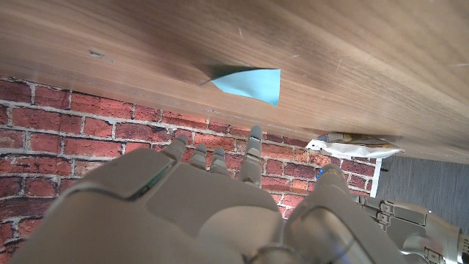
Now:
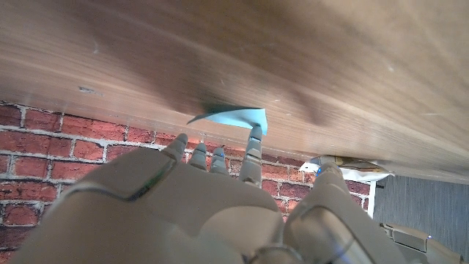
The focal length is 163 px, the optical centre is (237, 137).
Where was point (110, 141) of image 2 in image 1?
[118, 119]
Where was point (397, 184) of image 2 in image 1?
[402, 167]
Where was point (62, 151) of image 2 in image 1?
[73, 128]
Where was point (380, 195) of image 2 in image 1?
[384, 178]
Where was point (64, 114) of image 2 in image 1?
[72, 92]
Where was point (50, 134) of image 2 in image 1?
[61, 111]
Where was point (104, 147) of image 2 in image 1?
[113, 124]
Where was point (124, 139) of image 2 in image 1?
[132, 117]
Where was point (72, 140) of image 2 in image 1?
[82, 117]
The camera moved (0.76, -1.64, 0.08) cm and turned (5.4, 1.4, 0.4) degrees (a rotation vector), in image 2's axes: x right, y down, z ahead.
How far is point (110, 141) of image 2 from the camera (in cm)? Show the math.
Match in image 1: (118, 119)
Lens distortion: small
Without the rotation = (118, 119) rotated by (-5.4, -1.4, -0.4) degrees = (112, 135)
Parallax in y = 135 - 141 = -6 px, too small to triangulate
Depth by eye ≈ 59.4 cm
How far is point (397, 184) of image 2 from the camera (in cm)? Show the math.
Match in image 1: (402, 167)
Lens distortion: small
Without the rotation = (402, 167) rotated by (-5.4, -1.4, -0.4) degrees = (398, 181)
Parallax in y = 181 - 184 = -3 px, too small to triangulate
Depth by eye ≈ 157.3 cm
